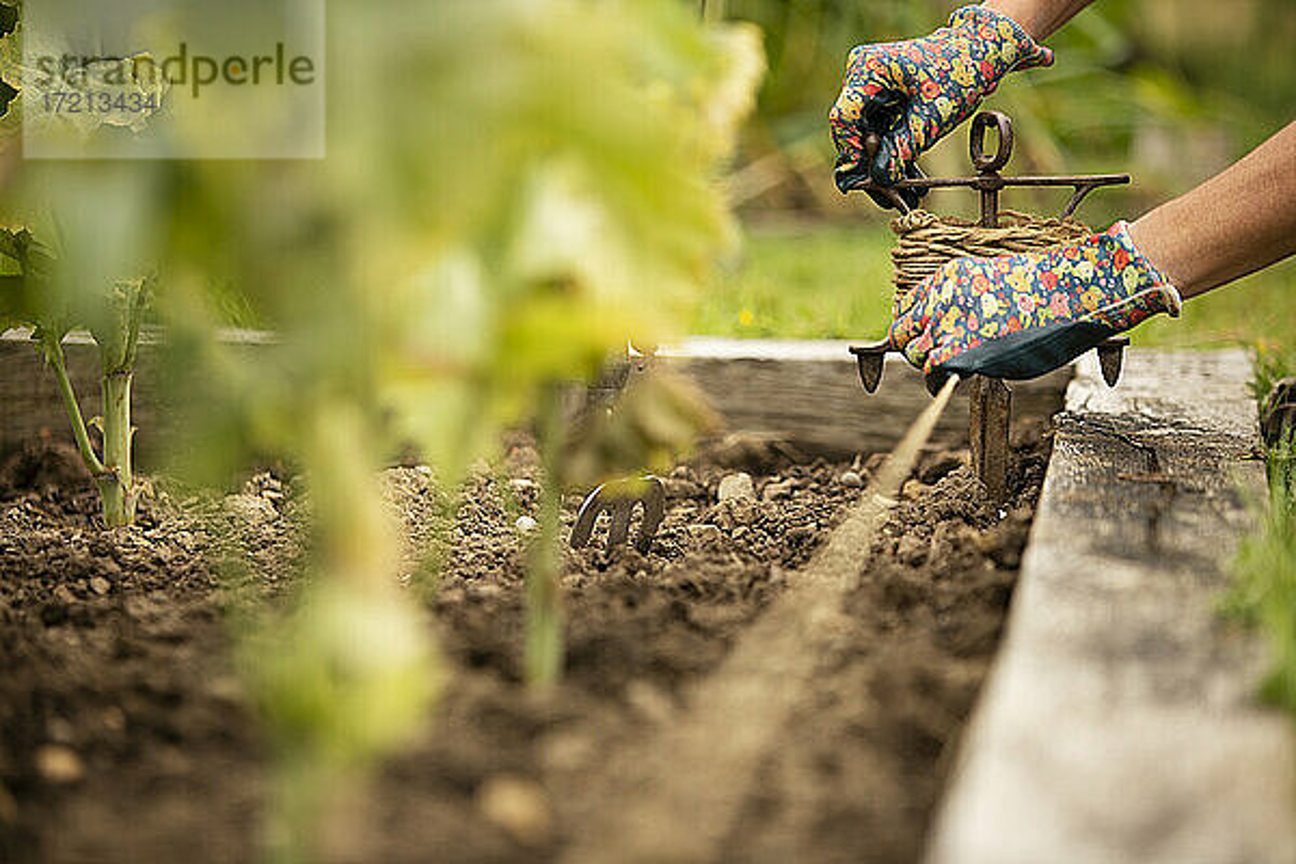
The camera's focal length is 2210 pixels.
I need to know: is the plant stem seen at (547, 556) nearer the camera than the ball of twine is? yes
Which is nearer in depth, the floral gardening glove seen at (1029, 307) or point (29, 739)? point (29, 739)
Which is the closer of the two, the rusty metal tool seen at (990, 387) or point (258, 182)? point (258, 182)
What is the direct line distance between the ball of twine seen at (970, 240) and the rusty metal tool seen at (990, 387) (cm)? 9.2 centimetres
the camera and point (262, 191) more than 120 centimetres apart? no
More than 200 centimetres between the camera and point (379, 89)? no
